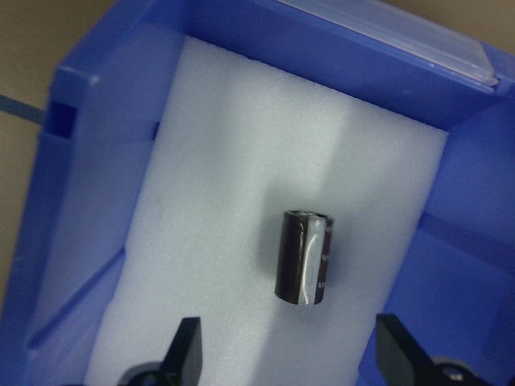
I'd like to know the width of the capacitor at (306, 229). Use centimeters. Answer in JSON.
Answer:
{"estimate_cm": 3.2}
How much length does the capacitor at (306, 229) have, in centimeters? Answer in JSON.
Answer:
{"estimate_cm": 6.0}
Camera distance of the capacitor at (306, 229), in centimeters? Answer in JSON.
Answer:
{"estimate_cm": 23.5}
